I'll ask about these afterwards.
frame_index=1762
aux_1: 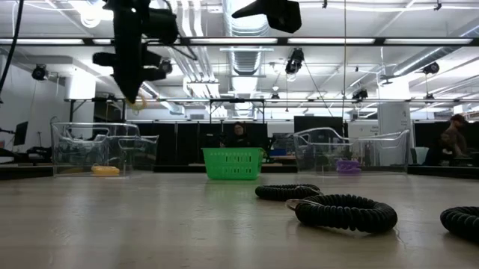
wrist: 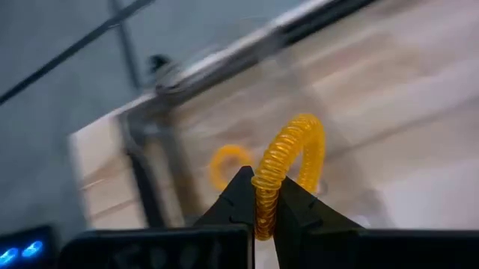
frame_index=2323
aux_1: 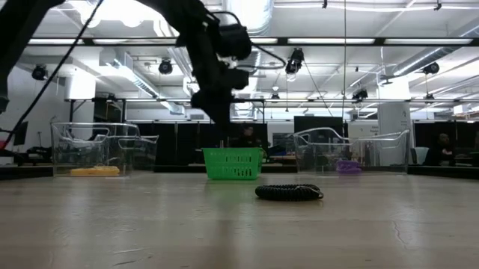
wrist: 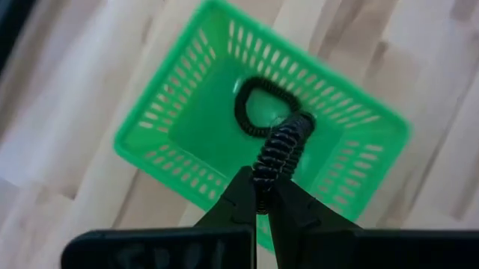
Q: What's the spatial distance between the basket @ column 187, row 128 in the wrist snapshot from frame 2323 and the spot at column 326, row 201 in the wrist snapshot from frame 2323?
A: Best guess: 12.2 centimetres.
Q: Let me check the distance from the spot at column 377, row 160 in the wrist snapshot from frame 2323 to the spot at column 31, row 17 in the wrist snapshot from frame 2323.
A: It comes to 28.9 centimetres.
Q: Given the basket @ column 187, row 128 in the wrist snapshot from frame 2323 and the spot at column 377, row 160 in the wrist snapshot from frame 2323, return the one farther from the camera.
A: It's the basket @ column 187, row 128 in the wrist snapshot from frame 2323.
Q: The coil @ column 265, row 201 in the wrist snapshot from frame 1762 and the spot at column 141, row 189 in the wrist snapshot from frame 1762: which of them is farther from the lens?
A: The spot at column 141, row 189 in the wrist snapshot from frame 1762 sits farther back.
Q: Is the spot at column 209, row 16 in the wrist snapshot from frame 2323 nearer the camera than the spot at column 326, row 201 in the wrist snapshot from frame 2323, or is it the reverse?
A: The spot at column 209, row 16 in the wrist snapshot from frame 2323, I think.
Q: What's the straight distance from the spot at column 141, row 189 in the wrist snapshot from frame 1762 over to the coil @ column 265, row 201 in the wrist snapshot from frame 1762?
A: ~28.6 centimetres
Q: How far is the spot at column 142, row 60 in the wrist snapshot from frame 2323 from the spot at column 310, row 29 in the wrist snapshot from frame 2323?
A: Estimated: 14.4 centimetres.
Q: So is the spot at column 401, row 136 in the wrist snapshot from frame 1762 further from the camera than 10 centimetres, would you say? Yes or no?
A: yes
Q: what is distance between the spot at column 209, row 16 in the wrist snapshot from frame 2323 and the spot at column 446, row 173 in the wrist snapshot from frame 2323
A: Straight line: 23.1 centimetres.
